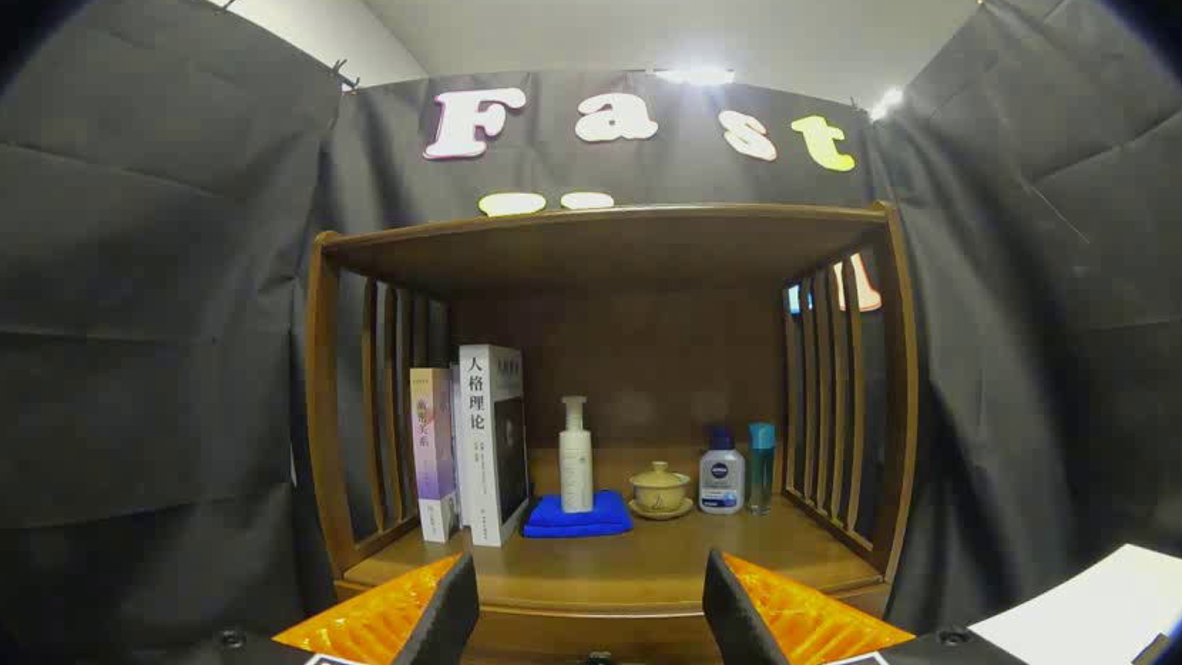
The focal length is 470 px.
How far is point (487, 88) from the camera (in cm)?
107.7
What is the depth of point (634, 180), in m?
1.100
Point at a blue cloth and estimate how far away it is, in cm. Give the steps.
Pixel: (597, 523)
Opposite edges: (527, 518), (627, 510)
Apparent size = sqrt((627 - 527)**2 + (518 - 510)**2) = 100 px
Physical size ~ 12.8 cm
Distance from the camera = focal length * physical size / apparent size = 470 * 12.8 / 100 = 60.2 cm
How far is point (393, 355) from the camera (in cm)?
53.0
